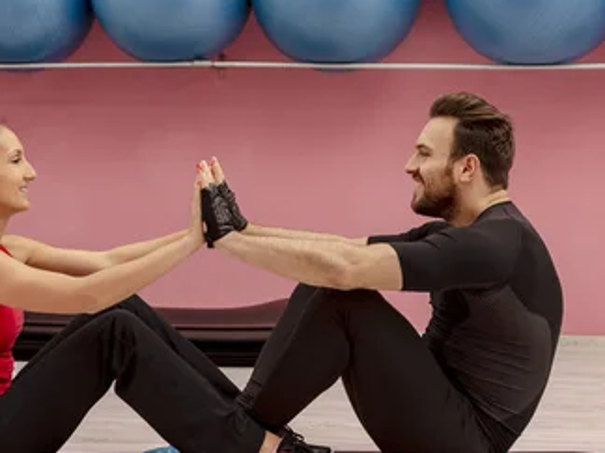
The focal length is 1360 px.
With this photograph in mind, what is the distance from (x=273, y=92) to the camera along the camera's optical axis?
15.4 ft

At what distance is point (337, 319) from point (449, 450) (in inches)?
14.2

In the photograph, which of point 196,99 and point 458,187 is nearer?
point 458,187

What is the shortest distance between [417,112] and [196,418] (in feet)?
7.36

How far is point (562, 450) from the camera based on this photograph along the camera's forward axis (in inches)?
127

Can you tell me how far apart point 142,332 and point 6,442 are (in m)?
0.35

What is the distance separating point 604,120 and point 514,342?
6.79 feet

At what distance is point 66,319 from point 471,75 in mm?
1591

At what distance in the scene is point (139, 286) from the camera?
2.67m

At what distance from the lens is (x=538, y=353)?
9.06 ft

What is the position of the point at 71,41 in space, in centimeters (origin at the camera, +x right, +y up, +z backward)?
(-72, 58, -426)

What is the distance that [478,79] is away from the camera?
4648 mm

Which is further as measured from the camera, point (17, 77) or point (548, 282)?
point (17, 77)

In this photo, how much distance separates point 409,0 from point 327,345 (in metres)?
1.79

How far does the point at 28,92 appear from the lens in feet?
15.6

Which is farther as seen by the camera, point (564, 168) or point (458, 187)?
point (564, 168)

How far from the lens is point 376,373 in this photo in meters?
2.62

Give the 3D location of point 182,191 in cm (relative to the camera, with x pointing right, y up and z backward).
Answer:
(-42, 12, -476)

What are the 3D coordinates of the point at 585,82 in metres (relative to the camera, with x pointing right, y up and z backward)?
(0.96, 0.49, -4.62)

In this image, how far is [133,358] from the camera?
262 centimetres

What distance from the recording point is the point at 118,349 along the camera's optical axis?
2622 millimetres
